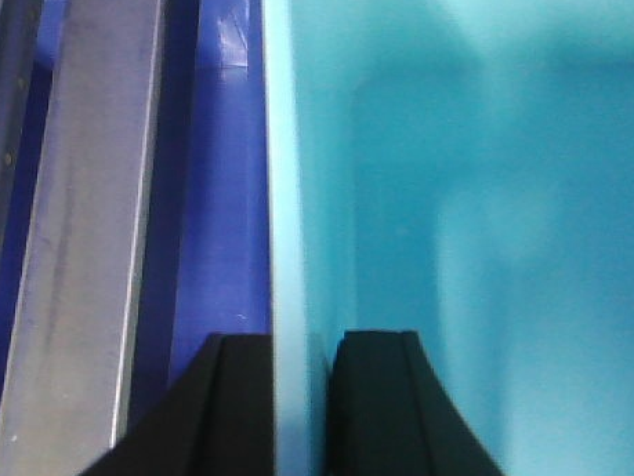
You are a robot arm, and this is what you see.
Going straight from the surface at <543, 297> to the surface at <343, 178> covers 0.069 metres.
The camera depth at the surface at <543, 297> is 0.208 metres.
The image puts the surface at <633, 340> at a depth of 0.205 metres.
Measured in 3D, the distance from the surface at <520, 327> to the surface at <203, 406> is 0.139 metres.
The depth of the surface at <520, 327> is 0.210 metres.
